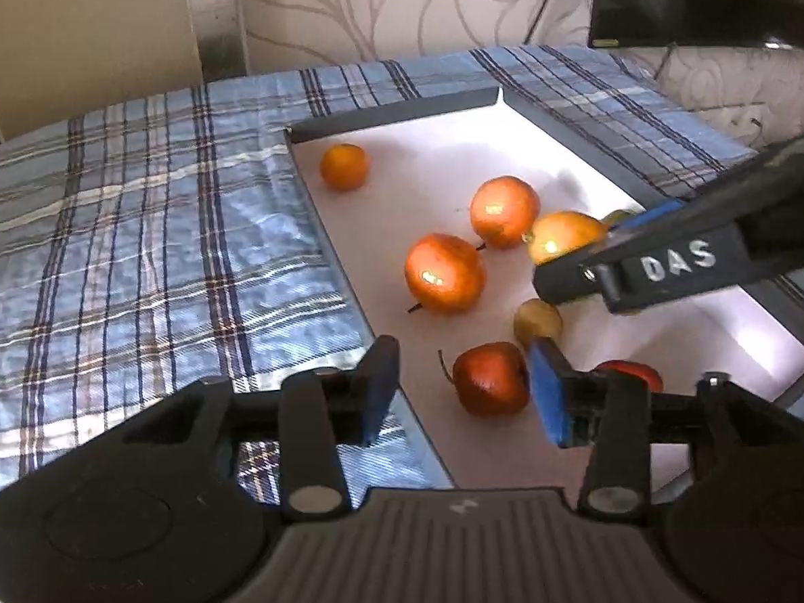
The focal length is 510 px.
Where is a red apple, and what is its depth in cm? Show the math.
Location: (491, 379)
Endpoints: (484, 344), (494, 418)
Size in the image = √((494 - 484)² + (418 - 344)²) = 75 px
Physical size ≈ 3.0 cm
Depth = focal length · physical size / size in the image = 510 · 3.0 / 75 = 20.4 cm
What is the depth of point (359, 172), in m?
0.333
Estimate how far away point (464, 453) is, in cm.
18.8
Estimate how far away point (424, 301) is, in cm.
23.6
